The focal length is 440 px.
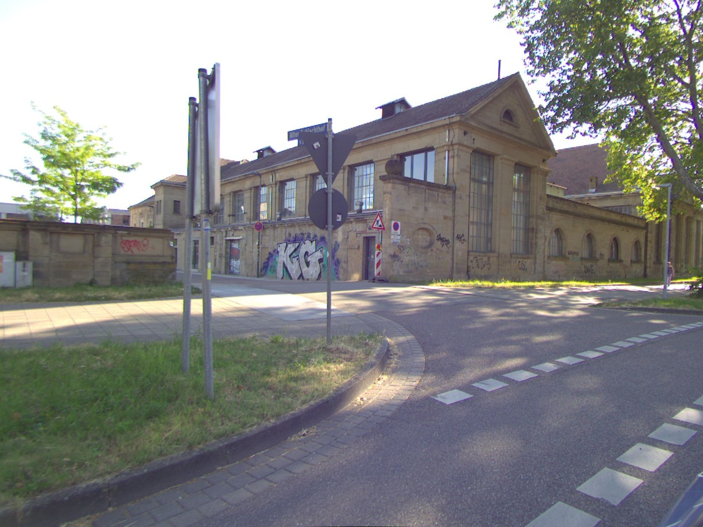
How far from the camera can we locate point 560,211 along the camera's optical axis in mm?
28543

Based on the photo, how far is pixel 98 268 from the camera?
11.9 meters

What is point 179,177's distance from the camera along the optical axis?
46635 mm

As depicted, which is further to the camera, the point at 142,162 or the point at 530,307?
the point at 142,162

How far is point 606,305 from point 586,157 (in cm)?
4484

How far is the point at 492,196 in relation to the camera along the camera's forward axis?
24.2 meters

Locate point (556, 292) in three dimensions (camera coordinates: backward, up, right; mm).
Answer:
(-16798, -1090, 7970)

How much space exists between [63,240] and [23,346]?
6.85 metres

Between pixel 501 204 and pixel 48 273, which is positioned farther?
pixel 501 204

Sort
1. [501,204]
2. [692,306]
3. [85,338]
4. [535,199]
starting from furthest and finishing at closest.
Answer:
[535,199], [501,204], [692,306], [85,338]

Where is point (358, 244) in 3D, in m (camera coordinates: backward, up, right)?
(-20.80, 0.88, 0.34)

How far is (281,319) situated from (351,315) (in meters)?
1.53

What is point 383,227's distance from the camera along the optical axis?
18.9 metres

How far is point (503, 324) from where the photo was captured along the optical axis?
9.10m

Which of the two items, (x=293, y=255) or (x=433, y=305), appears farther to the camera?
(x=293, y=255)

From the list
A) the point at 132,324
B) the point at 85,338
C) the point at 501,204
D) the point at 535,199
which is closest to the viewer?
the point at 85,338

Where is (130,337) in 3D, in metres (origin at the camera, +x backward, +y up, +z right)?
(-6.42, -1.03, -3.21)

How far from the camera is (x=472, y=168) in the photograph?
2217 cm

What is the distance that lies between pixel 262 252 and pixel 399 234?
12254 millimetres

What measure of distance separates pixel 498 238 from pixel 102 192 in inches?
765

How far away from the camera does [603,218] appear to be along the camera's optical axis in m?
33.0

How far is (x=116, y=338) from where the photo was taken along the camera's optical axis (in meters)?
6.34

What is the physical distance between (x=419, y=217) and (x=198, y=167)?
5887 centimetres
